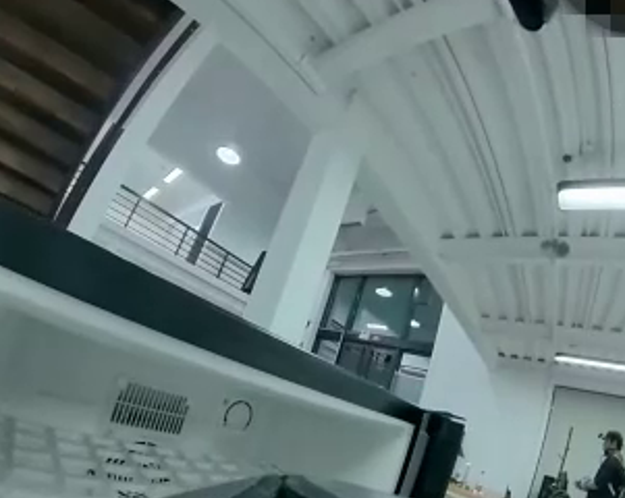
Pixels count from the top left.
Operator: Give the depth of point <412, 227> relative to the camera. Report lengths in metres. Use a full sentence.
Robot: The distance from the camera to point <412, 227> comes out to 2.51 m.
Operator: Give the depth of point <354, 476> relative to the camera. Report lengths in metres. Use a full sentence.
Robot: The distance from the camera to point <354, 476> comes out to 0.28 m.
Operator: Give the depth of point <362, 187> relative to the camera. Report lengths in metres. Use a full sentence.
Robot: The distance from the camera to point <362, 187> comes out to 2.30 m.
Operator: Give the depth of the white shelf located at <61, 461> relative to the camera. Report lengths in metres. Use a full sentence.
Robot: The distance from the camera to the white shelf located at <61, 461> comes out to 0.15 m.
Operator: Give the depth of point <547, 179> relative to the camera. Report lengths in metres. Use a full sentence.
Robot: The distance from the camera to point <547, 179> comes out to 1.68 m.
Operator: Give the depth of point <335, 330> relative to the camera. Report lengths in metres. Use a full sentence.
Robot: The distance from the camera to point <335, 330> comes out to 5.39 m.
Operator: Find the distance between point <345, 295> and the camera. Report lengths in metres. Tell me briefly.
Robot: Looking through the camera, point <345, 295> is about 5.50 m away.
